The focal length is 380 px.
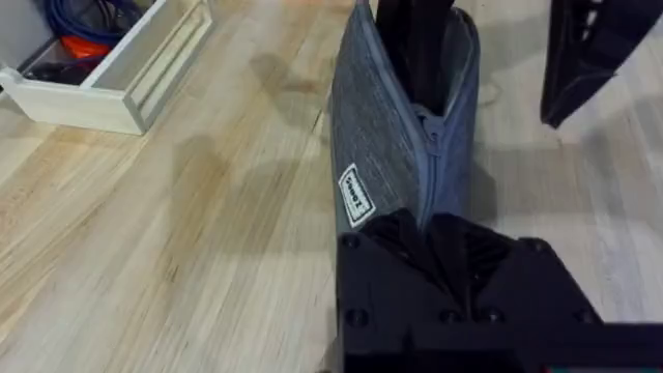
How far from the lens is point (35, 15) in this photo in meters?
0.327

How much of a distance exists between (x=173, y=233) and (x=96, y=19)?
26.0 cm

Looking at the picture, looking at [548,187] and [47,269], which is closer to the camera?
[47,269]

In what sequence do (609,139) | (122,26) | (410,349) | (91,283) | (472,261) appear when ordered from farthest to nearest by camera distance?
(122,26), (609,139), (91,283), (472,261), (410,349)

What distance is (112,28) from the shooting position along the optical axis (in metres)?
0.382

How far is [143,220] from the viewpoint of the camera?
0.924ft

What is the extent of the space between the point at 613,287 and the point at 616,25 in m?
0.184

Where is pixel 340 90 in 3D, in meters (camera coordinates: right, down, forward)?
(0.009, -0.076, 0.286)

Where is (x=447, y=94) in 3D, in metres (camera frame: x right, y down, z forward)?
(0.074, -0.059, 0.234)

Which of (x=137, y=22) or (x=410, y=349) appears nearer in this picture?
(x=410, y=349)

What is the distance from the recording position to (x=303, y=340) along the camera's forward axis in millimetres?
229

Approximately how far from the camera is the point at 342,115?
0.896 ft

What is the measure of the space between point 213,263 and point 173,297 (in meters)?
0.033

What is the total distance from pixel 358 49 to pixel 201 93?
0.601ft

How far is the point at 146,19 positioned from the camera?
36.8cm

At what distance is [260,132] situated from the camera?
1.095ft

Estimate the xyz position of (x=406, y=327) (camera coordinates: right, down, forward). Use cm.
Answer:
(2.0, 3.6, 9.8)

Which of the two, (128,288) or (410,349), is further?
(128,288)

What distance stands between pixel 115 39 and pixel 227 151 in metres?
0.162

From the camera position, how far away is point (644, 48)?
401 mm

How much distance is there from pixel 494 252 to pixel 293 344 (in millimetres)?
145

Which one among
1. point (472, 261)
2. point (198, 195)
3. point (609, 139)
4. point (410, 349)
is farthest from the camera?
point (609, 139)

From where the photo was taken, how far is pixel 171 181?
0.993ft
